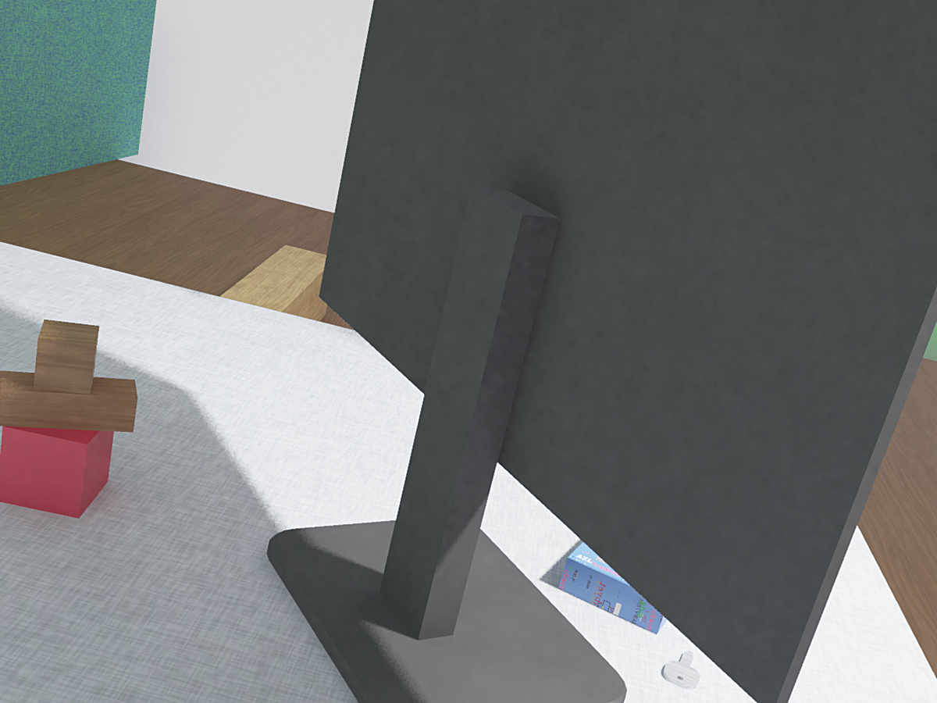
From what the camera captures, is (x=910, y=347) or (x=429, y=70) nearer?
(x=910, y=347)

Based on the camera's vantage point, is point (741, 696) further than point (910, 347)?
Yes

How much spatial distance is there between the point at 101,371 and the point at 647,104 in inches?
23.57

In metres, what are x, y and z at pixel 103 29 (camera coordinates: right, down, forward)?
(-1.586, -1.400, 4.609)

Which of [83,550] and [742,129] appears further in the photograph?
[83,550]

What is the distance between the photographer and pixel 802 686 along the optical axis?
2.335 feet

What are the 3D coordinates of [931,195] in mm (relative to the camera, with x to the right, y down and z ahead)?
(169, -57, 387)

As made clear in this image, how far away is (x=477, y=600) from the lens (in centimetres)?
70.4

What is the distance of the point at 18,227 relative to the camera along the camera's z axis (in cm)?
374.4

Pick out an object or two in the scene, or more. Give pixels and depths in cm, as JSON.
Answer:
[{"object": "key", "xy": [682, 672], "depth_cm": 69.1}]

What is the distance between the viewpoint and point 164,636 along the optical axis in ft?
2.012

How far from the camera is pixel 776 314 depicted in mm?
448

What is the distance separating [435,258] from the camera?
687mm

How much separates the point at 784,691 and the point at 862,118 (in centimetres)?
23.6

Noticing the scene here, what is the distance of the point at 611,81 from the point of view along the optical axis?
541 millimetres

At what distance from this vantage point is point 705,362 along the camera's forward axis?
482 millimetres

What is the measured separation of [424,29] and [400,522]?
0.324 meters

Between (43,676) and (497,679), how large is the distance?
252 millimetres
